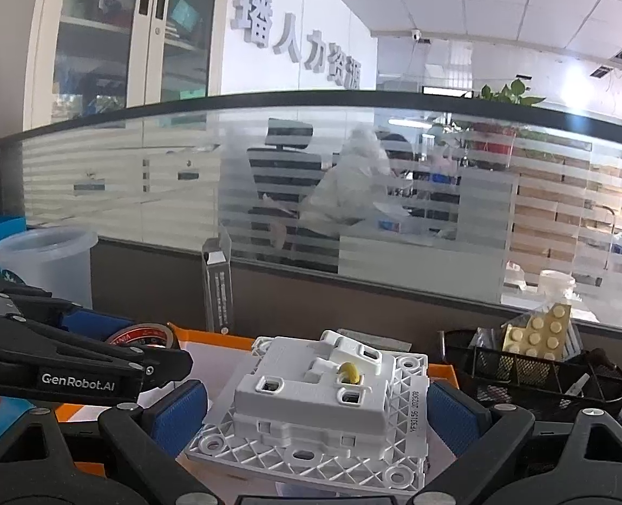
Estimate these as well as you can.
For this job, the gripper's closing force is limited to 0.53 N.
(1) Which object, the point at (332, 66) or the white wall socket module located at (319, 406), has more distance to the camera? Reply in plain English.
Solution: The point at (332, 66), I'd say.
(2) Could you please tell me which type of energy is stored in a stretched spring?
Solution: A stretched spring stores elastic potential energy.
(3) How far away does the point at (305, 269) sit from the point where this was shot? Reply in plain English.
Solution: Around 48.9 cm.
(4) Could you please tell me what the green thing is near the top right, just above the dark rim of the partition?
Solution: It is a leafy green plant.
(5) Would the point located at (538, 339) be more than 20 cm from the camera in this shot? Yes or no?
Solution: Yes.
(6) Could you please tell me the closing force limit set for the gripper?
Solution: The gripper's closing force is limited to 0.53 N.
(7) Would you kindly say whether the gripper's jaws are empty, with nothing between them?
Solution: No, there is a white plastic part between the jaws.
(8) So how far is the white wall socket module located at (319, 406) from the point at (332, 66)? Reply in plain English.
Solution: Somewhere around 377.5 cm.
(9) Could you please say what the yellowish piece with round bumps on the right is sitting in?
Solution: A black mesh basket
